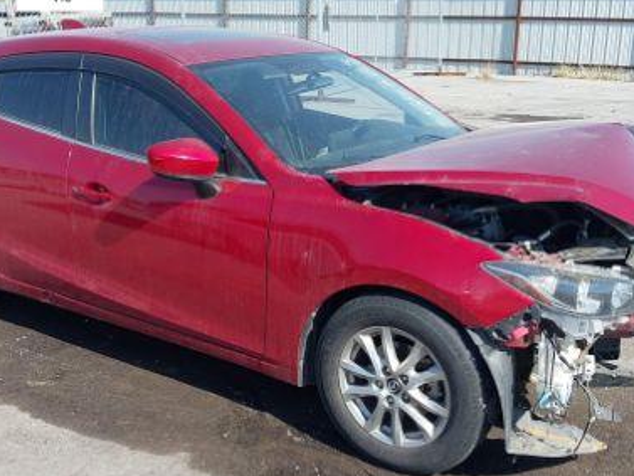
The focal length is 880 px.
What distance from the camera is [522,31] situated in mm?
26011

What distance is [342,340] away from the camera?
349cm

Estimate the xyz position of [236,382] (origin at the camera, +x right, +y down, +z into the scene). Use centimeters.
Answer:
(-40, 71, 433)

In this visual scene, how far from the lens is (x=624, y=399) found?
13.7ft

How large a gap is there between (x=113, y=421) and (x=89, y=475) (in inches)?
18.0

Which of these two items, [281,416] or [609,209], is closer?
[609,209]

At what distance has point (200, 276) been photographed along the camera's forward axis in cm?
384

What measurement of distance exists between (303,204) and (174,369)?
1409 millimetres

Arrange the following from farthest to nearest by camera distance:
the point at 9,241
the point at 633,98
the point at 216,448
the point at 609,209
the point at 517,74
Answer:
the point at 517,74 → the point at 633,98 → the point at 9,241 → the point at 216,448 → the point at 609,209

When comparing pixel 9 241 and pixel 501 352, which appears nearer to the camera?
pixel 501 352

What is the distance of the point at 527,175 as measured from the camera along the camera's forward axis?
3185 millimetres

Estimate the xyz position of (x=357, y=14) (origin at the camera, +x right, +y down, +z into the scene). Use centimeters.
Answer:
(121, -674, 2644)

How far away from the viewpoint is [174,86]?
3.97 metres

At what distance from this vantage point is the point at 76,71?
4.39m

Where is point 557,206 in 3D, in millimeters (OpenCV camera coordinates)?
(951, -127, 3488)

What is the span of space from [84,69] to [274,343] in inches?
68.2

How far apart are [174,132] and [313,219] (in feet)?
2.88

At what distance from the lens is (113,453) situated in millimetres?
3671

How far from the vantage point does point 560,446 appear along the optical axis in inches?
130

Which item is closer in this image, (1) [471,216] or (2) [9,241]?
(1) [471,216]

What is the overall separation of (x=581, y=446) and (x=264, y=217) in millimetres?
1512

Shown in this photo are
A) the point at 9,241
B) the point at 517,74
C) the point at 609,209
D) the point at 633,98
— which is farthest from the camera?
the point at 517,74

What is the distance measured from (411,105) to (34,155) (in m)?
1.99
